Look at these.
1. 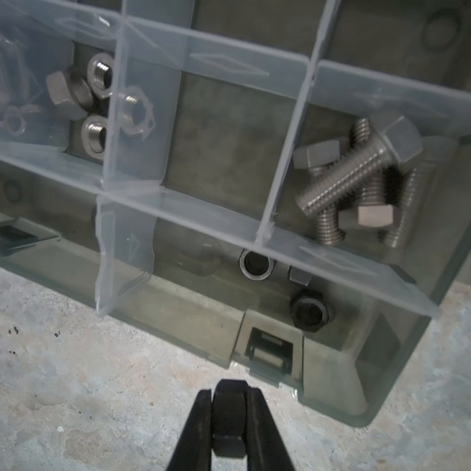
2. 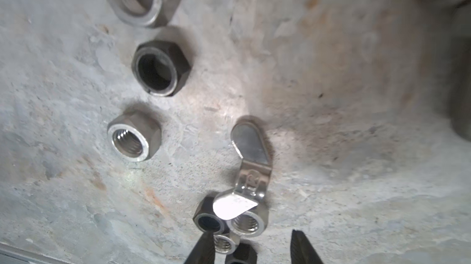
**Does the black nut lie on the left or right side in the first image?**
right

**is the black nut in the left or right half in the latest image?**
left

